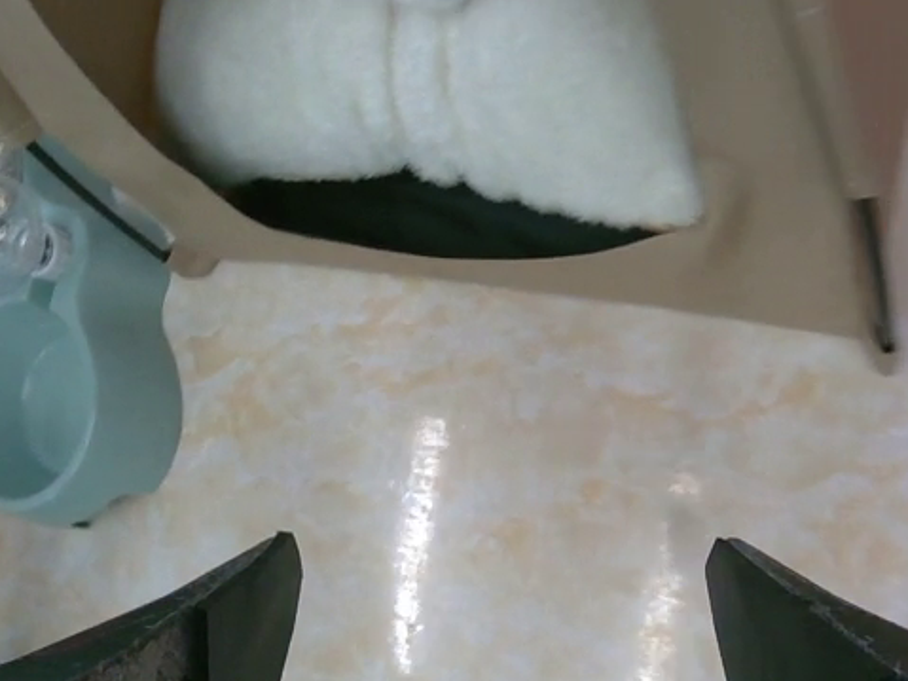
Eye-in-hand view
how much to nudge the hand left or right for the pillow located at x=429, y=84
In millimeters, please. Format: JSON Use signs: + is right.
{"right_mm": -35}

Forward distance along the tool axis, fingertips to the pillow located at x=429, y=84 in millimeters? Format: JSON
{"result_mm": 239}

